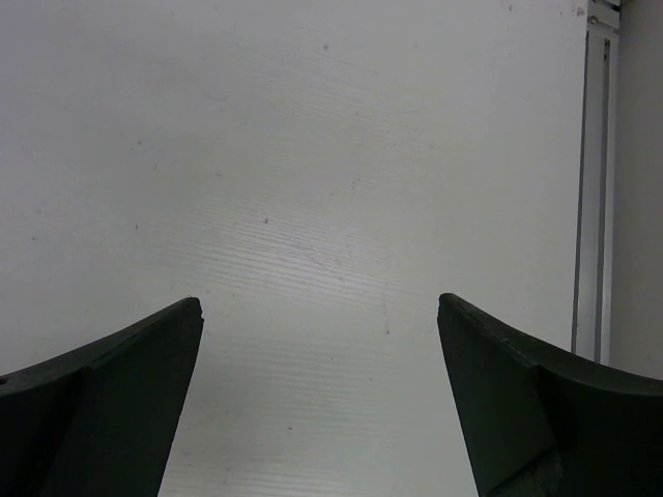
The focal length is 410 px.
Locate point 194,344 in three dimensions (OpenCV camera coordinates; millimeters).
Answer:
(-48, 32, 141)

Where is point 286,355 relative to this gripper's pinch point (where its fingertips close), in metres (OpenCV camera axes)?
(-0.028, 0.054, 0.140)

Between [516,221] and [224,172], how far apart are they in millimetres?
252

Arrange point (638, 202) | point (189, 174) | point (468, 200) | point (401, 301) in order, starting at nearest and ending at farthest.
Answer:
point (189, 174)
point (401, 301)
point (468, 200)
point (638, 202)

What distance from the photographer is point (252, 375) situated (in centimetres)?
28.1

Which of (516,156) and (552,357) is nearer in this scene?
(552,357)

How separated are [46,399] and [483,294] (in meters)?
0.324

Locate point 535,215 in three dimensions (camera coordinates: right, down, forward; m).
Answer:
(0.182, -0.032, 0.369)

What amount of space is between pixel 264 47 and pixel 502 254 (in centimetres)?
25.9

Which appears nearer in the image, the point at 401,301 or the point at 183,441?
the point at 183,441

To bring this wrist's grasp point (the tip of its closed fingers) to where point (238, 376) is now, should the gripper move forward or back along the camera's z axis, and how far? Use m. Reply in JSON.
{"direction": "forward", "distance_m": 0.129}

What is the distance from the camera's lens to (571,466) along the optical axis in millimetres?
67

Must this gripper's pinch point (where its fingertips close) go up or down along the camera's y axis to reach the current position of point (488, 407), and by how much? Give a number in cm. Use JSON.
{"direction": "down", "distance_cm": 1.9}

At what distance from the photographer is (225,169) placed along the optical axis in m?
0.294

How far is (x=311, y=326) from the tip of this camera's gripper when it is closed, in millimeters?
153

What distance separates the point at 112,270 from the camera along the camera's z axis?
0.265m

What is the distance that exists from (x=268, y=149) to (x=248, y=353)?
14.9 centimetres

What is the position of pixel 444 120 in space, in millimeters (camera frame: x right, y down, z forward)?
(96, -113, 354)

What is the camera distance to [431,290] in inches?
12.95

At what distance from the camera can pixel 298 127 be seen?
31.5 centimetres

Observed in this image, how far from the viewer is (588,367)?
3.16 inches

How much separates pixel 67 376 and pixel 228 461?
0.224 meters

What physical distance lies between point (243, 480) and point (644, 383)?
0.267 meters

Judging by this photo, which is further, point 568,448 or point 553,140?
point 553,140

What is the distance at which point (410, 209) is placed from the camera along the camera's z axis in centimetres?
33.3

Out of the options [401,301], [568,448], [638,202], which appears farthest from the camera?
[638,202]

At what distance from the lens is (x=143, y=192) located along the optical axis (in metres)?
0.277
